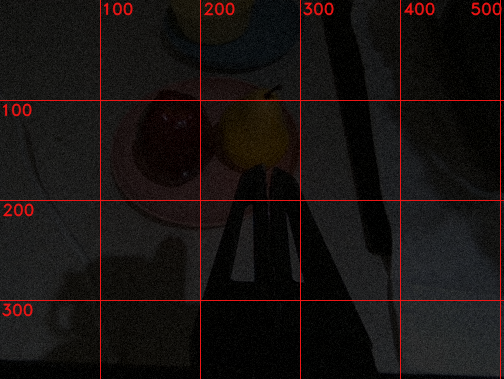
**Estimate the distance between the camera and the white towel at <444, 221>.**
33.8 cm

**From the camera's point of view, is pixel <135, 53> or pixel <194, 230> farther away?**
pixel <135, 53>

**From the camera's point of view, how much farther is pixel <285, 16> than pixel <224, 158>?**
16.3 cm

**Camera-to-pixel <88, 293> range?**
29.1 cm

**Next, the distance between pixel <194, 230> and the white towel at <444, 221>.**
24.0 cm

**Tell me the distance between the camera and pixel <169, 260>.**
31.2 cm

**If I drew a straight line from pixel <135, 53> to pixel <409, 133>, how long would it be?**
37.4 cm

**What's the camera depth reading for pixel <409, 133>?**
40.9 cm

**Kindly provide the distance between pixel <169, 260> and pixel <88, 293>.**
7.5 cm

